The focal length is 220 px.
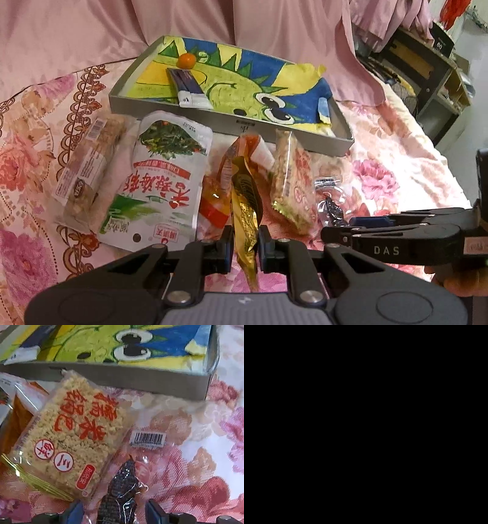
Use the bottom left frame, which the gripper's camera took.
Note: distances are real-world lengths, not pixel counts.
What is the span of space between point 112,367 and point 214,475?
145 millimetres

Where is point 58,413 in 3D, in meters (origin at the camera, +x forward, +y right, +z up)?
(0.177, -0.053, 0.010)

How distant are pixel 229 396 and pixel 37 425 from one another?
201 mm

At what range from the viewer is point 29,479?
15.9 centimetres

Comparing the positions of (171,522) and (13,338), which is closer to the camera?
(171,522)

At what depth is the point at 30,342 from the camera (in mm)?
293

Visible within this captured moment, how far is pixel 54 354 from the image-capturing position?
31.1cm

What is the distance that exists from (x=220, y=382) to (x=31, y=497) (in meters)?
0.241

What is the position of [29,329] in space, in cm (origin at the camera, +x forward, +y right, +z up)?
(38.9, -18.4, 19.9)

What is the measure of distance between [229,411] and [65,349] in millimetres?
245

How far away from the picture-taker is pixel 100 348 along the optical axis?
0.984 feet

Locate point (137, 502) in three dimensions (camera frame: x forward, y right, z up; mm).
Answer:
(170, 13, -63)

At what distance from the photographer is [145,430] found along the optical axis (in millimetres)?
211

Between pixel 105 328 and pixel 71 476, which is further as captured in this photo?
pixel 105 328

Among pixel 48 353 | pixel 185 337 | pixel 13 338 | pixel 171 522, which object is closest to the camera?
pixel 171 522

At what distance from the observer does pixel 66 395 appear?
0.601 feet

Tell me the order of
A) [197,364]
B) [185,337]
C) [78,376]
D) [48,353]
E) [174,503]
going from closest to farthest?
[174,503] < [78,376] < [197,364] < [185,337] < [48,353]

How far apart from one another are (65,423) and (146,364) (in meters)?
0.135

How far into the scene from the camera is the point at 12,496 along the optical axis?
18.7cm

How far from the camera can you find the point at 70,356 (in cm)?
29.9

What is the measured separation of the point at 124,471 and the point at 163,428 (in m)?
0.057

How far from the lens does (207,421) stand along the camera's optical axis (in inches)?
8.08

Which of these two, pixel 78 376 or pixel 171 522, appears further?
pixel 78 376
